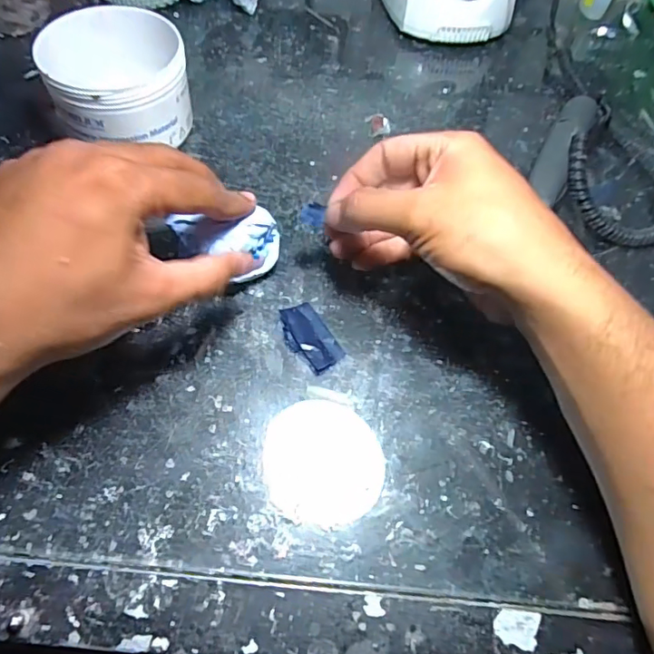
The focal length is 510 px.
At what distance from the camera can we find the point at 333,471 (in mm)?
602

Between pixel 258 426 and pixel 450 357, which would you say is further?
pixel 450 357

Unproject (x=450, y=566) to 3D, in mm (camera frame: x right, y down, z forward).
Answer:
(59, 114, 239)

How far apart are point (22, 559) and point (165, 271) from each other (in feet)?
0.487

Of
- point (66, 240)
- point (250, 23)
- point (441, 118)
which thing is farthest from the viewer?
point (250, 23)

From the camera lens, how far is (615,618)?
9.24 inches

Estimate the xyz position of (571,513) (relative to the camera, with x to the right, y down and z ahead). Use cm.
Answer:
(12.3, 9.4, 25.7)

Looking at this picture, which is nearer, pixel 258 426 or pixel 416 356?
pixel 258 426

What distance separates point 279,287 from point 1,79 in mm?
302

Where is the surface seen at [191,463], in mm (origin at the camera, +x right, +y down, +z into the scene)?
(-69, 69, 253)

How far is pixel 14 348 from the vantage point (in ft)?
0.608

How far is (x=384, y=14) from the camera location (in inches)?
19.17

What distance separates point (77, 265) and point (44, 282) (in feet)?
0.043

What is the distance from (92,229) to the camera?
192 mm

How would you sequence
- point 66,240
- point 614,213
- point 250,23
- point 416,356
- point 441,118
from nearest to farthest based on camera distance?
point 66,240, point 416,356, point 614,213, point 441,118, point 250,23

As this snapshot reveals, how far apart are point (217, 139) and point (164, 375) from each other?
196 millimetres

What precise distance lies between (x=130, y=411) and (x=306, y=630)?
138 mm

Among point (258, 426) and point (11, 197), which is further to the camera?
point (258, 426)

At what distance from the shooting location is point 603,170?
15.54 inches

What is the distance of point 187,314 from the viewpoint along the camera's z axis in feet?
0.977

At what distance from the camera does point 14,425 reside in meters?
0.254

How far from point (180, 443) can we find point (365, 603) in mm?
118

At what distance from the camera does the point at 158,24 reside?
1.110 feet
